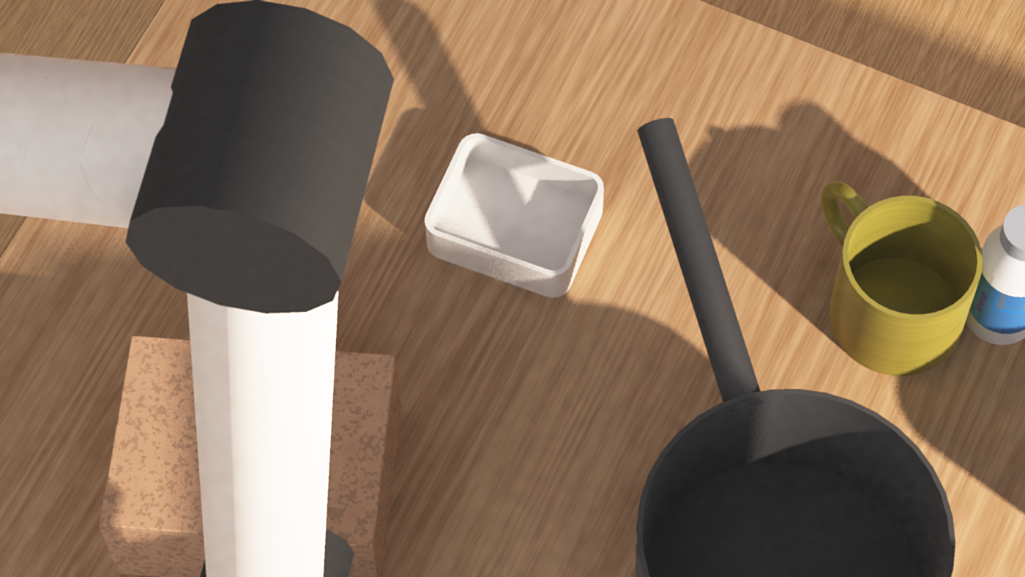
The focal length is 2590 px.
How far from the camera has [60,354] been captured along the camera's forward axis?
153.9cm

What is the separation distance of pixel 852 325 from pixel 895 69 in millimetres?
895

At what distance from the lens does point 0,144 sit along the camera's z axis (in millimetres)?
869

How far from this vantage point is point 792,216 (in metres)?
1.577

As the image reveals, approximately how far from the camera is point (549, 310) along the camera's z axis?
155.0cm

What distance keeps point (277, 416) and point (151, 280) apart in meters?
0.590

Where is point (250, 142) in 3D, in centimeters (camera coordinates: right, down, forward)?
(-8.3, -4.6, 82.1)

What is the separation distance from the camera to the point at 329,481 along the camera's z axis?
1.420 m

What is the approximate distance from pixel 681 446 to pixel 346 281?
0.832 ft

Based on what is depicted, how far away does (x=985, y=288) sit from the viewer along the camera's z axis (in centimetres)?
149.2

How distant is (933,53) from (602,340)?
0.921 meters

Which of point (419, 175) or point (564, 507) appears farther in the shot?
point (419, 175)

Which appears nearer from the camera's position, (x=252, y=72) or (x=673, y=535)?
(x=252, y=72)

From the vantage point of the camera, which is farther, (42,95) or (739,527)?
(739,527)

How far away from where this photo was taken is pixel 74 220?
884mm

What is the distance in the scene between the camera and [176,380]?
4.751 ft

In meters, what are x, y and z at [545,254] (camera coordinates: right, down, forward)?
(0.020, -0.021, 1.563)
